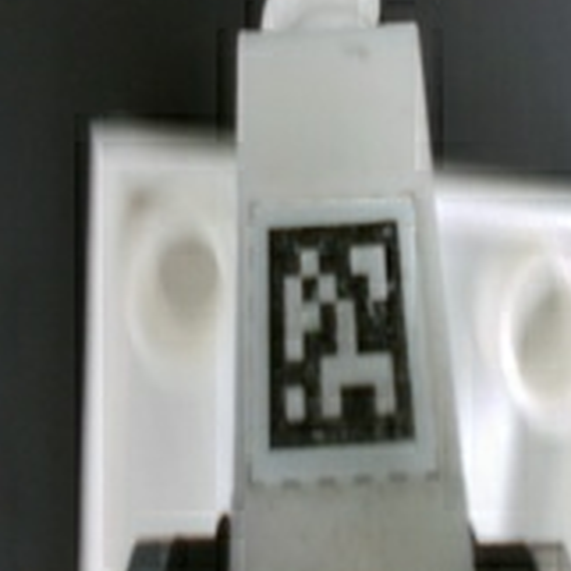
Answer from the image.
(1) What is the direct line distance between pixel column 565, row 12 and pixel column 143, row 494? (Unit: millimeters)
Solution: Approximately 175 millimeters.
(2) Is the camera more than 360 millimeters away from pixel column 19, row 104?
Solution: nope
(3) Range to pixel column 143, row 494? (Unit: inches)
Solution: I'd estimate 8.1 inches.
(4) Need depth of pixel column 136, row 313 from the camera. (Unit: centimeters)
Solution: The camera is 19.5 centimeters from pixel column 136, row 313.
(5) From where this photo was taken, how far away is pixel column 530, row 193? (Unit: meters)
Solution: Pixel column 530, row 193 sits about 0.194 meters away.
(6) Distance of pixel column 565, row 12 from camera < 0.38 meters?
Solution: yep
